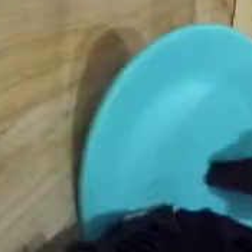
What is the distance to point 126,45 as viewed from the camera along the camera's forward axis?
22.0 cm

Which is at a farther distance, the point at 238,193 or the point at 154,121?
the point at 238,193

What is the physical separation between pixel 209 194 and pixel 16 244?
0.336 ft

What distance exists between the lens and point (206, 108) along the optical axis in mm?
219

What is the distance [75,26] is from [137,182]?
0.063 meters

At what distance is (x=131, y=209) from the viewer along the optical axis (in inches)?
7.82

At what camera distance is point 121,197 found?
18.9 centimetres

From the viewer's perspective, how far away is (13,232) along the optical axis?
0.144 meters

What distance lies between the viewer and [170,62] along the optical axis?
195 mm

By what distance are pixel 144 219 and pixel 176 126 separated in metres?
0.050

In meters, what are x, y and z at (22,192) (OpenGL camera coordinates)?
(-0.030, -0.019, -0.149)

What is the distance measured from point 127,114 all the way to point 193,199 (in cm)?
5.0

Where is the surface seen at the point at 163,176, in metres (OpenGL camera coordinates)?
(0.014, -0.020, -0.210)

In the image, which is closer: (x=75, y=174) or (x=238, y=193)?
(x=75, y=174)

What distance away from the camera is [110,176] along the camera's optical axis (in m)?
0.187

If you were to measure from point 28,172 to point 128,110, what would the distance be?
0.057 meters

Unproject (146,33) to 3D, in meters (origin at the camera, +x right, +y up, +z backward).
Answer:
(0.008, 0.040, -0.240)

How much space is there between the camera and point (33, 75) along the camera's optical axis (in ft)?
0.517

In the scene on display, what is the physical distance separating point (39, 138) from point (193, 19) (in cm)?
16.9

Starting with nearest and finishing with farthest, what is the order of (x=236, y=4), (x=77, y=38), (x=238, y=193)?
(x=77, y=38) < (x=238, y=193) < (x=236, y=4)

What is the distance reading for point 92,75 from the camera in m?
0.192

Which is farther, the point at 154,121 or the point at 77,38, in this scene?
the point at 154,121

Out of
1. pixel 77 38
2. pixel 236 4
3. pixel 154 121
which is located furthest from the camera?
pixel 236 4
